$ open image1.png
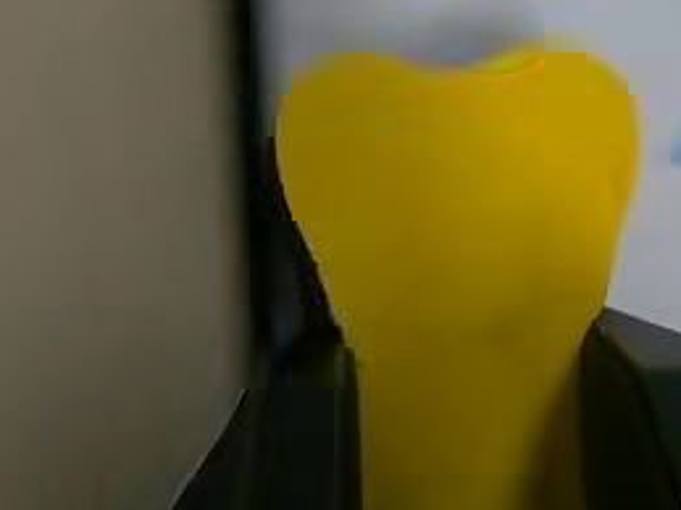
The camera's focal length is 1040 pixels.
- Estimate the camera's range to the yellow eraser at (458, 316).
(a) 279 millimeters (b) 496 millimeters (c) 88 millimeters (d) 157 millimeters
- (c) 88 millimeters
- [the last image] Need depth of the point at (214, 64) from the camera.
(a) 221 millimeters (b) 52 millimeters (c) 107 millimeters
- (c) 107 millimeters
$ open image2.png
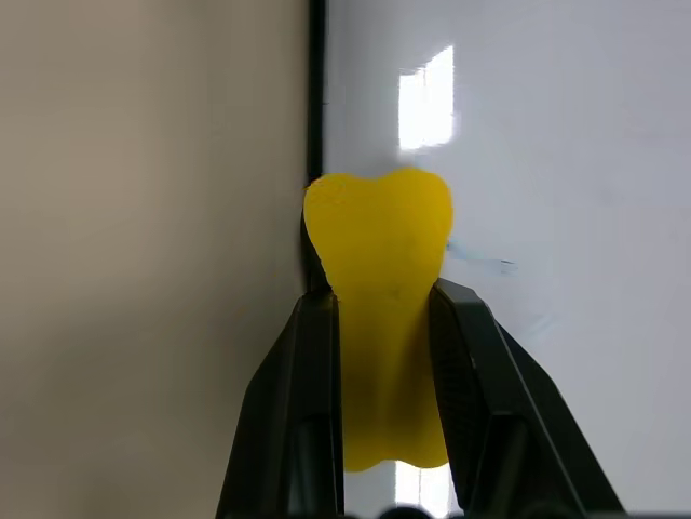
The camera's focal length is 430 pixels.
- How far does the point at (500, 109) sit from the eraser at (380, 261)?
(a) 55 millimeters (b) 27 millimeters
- (a) 55 millimeters
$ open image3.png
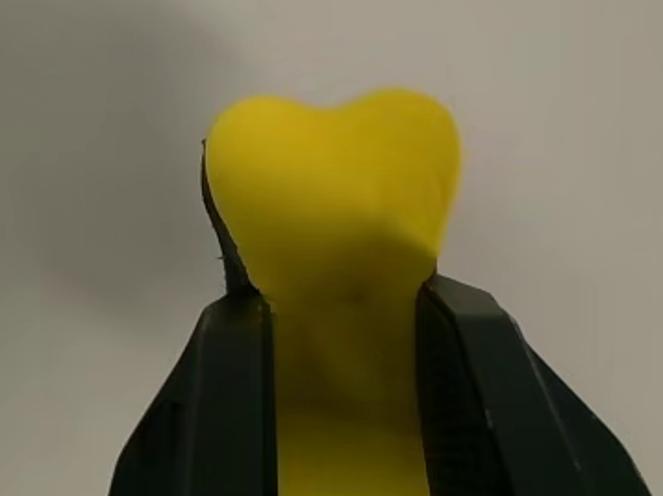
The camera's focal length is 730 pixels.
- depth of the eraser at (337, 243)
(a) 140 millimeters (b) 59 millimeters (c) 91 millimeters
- (c) 91 millimeters
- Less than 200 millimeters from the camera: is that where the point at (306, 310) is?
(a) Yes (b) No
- (a) Yes
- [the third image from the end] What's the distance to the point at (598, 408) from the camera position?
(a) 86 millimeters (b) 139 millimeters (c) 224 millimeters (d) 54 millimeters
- (a) 86 millimeters
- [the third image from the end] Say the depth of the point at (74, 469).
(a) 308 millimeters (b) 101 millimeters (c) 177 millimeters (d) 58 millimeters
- (b) 101 millimeters
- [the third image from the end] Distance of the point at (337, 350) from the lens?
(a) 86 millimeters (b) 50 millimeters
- (a) 86 millimeters
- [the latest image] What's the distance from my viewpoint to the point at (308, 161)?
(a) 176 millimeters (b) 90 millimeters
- (b) 90 millimeters
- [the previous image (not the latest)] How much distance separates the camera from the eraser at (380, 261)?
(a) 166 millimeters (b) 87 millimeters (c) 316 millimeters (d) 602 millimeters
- (b) 87 millimeters
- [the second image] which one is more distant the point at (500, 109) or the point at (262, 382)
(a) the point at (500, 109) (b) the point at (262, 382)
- (a) the point at (500, 109)
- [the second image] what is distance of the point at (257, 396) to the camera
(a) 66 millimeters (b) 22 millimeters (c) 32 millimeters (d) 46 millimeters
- (a) 66 millimeters
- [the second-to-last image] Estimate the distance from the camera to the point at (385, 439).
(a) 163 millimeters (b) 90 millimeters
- (b) 90 millimeters
